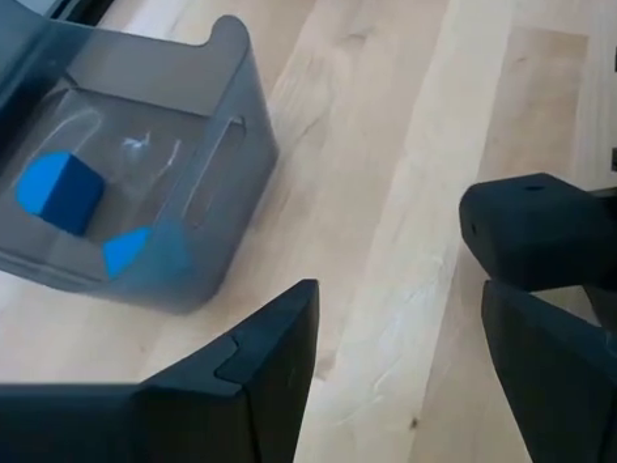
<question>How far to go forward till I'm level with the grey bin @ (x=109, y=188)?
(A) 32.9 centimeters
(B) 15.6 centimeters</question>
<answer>B</answer>
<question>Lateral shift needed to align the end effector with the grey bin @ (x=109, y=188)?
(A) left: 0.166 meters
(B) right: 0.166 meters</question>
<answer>A</answer>
